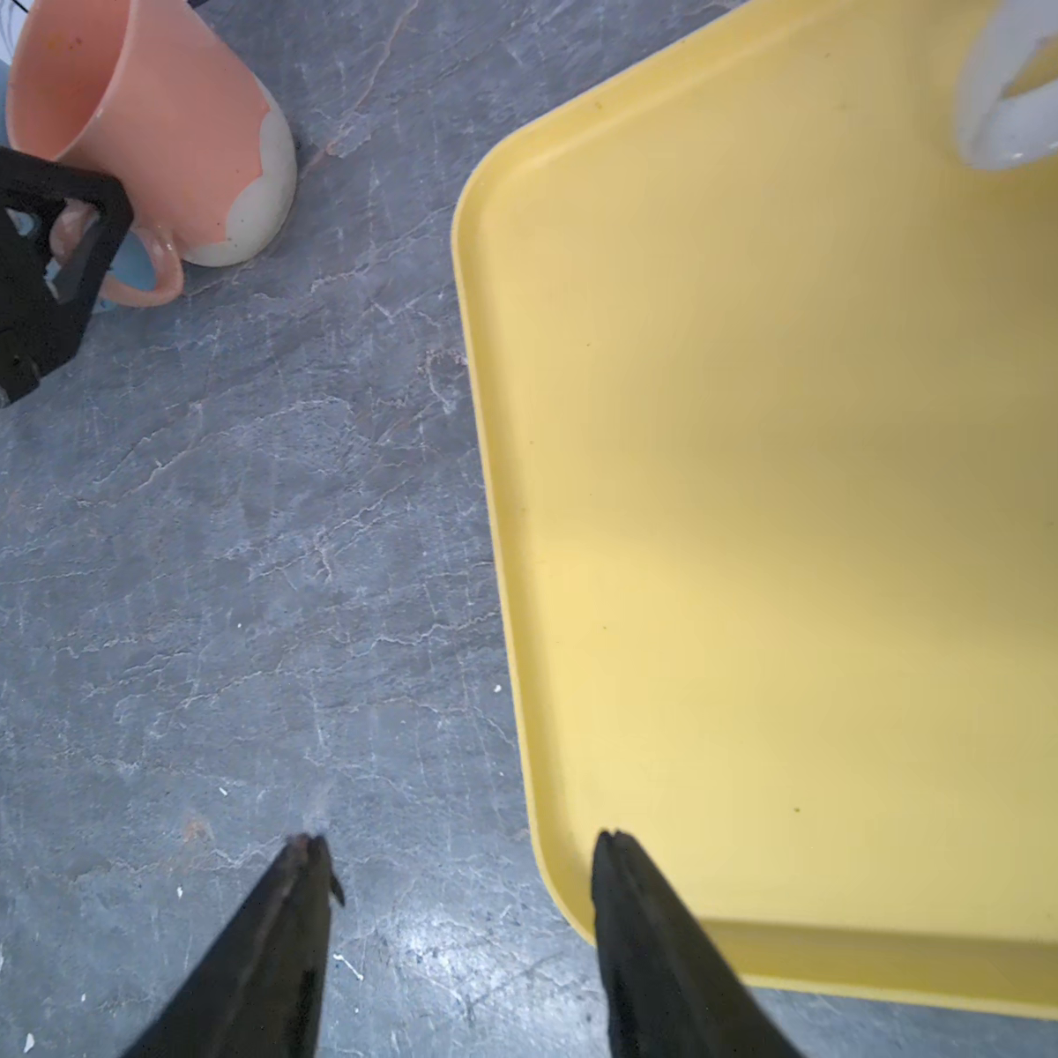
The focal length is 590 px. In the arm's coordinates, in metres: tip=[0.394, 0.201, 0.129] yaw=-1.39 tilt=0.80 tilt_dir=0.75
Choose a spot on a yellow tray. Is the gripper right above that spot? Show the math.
Yellow tray: pixel (905, 438)
Spot straight below the gripper: (623, 749)
Gap right in the image ≈ 0.084 m
Gap up in the image ≈ 0.084 m
Image right, in the arm's axes = (cos(yaw), sin(yaw)) = (cos(-1.39), sin(-1.39)) = (0.180, -0.984)
Image up, in the arm's axes = (-sin(yaw), cos(yaw)) = (0.984, 0.180)
Move = gap right · image right + gap up · image up = 0.084 · (0.180, -0.984) + 0.084 · (0.984, 0.180) = (0.098, -0.068) m
Goal = tip + move = (0.394, 0.201) + (0.098, -0.068) = (0.492, 0.133) m
Distance to move = √(0.098² + (-0.068)²) = 0.119 m
Lined up (within 0.02 m)? 0.119 ≥ 0.02, so no
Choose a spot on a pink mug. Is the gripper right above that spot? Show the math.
Pink mug: pixel (135, 97)
Spot straight below the gripper: (623, 749)
Gap right in the image ≈ -0.146 m
Gap up in the image ≈ 0.221 m
Image right, in the arm's axes = (cos(yaw), sin(yaw)) = (cos(-1.39), sin(-1.39)) = (0.180, -0.984)
Image up, in the arm's axes = (-sin(yaw), cos(yaw)) = (0.984, 0.180)
Move = gap right · image right + gap up · image up = -0.146 · (0.180, -0.984) + 0.221 · (0.984, 0.180) = (0.191, 0.183) m
Goal = tip + move = (0.394, 0.201) + (0.191, 0.183) = (0.585, 0.384) m
Distance to move = √(0.191² + 0.183²) = 0.265 m
Lined up (within 0.02 m)? 0.265 ≥ 0.02, so no
